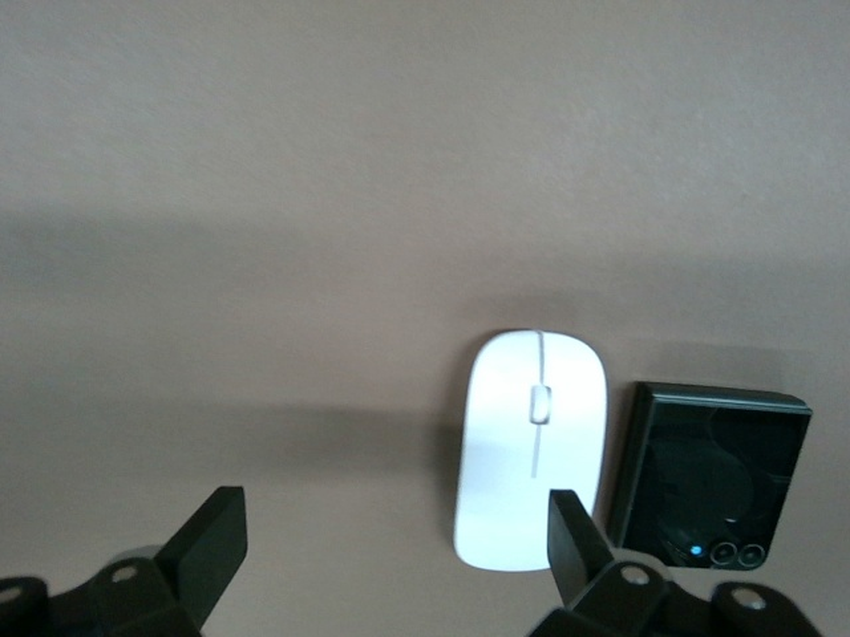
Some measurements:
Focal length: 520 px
> If crop_x is updated from the white mouse's center x to the black phone's center x, does the crop move toward the left or right?
right
> Does the right side of the frame lie nearer to the black phone than the left side does?
yes
> Which direction, right or left, do you sweep the white mouse to get it farther from the gripper, as the camera sees it?
right
